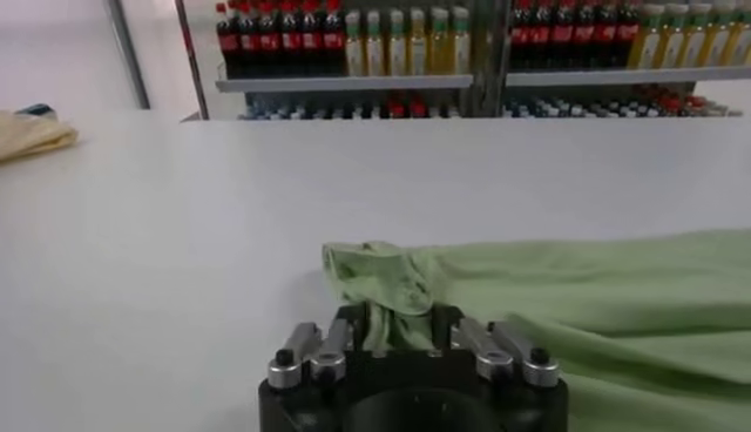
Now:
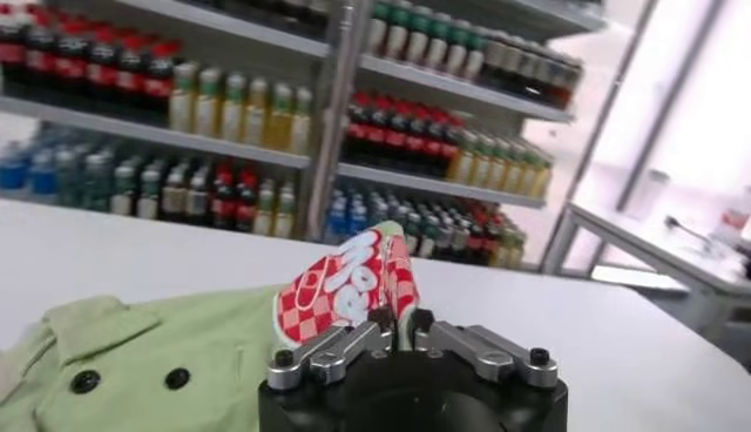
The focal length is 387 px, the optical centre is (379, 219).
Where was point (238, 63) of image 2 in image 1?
[389, 2]
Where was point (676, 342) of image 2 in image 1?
out of view
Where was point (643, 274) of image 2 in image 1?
out of view
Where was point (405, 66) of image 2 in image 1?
out of view
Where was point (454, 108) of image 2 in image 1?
out of view
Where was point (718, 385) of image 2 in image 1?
out of view
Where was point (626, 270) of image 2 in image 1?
out of view
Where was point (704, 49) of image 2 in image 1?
out of view
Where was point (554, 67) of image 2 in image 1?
out of view
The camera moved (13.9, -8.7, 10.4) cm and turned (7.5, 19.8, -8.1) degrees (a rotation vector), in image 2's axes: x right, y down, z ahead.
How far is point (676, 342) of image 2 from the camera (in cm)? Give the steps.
Same point in image 1: out of view, so can't triangulate
Depth ≈ 57.6 cm
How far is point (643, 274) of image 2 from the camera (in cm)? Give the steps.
Same point in image 1: out of view, so can't triangulate
Depth ≈ 257.1 cm
